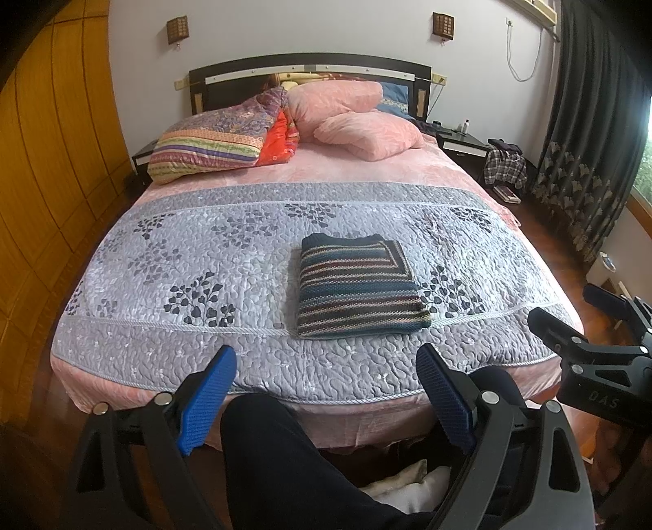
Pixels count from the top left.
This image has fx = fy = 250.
If I'm looking through this camera, how far away is the striped knit garment (centimetres)? A rough figure will do. Write numbers in words.

Fifty-two centimetres.

If I'm looking through this camera, how far away is the grey quilted bedspread (centimetres)? A rough figure will do. Write numbers in words.

Fifty-seven centimetres.

Hey, how wide's the striped knit garment (centimetres)? A rough figure will do. Write numbers in words.

Twenty-five centimetres.

